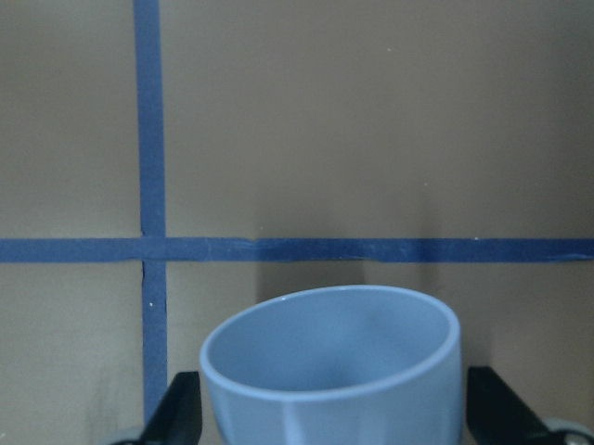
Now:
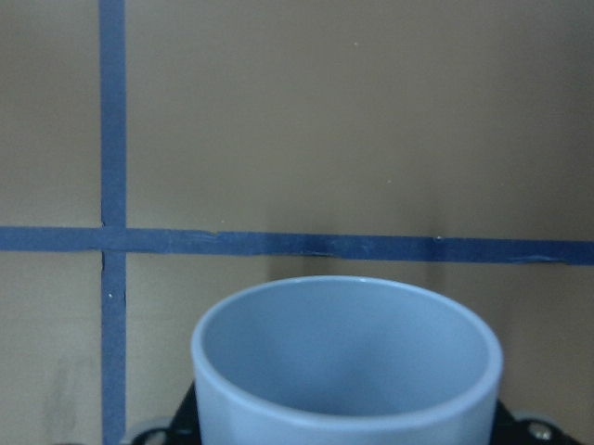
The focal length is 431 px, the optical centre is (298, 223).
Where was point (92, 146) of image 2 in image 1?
[130, 157]
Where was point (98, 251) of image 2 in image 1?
[139, 261]
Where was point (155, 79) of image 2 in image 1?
[191, 90]
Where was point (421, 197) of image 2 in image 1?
[456, 199]
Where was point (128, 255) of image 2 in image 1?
[168, 264]
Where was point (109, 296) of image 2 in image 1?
[150, 305]
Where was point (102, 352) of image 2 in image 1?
[144, 361]
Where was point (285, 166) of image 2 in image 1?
[321, 172]
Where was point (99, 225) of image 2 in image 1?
[139, 235]
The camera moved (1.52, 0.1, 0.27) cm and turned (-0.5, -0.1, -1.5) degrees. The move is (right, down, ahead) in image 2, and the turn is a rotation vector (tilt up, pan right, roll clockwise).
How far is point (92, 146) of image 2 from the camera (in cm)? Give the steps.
Same point in image 1: (130, 157)
Lens distortion: small
With the camera's turn undone = (130, 157) rotated by (0.5, 0.1, 1.5) degrees = (132, 149)
Disparity in x = 132 - 92 = 40 px
Pixels from centre = 132 - 298 = -166 px
Depth = (focal length · move right - pixels from centre · move ahead) / disparity = (431 · 1.52 - (-166) · 0.27) / 40 = (655.12 - (-44.82)) / 40 = 699.94 / 40 = 17.5 cm
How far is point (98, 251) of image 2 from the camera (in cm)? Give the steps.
Same point in image 1: (139, 261)
Lens distortion: small
With the camera's turn undone = (139, 261) rotated by (0.5, 0.1, 1.5) degrees = (139, 253)
Disparity in x = 139 - 98 = 41 px
Pixels from centre = 139 - 298 = -159 px
Depth = (focal length · move right - pixels from centre · move ahead) / disparity = (431 · 1.52 - (-159) · 0.27) / 41 = (655.12 - (-42.93)) / 41 = 698.05 / 41 = 17.0 cm
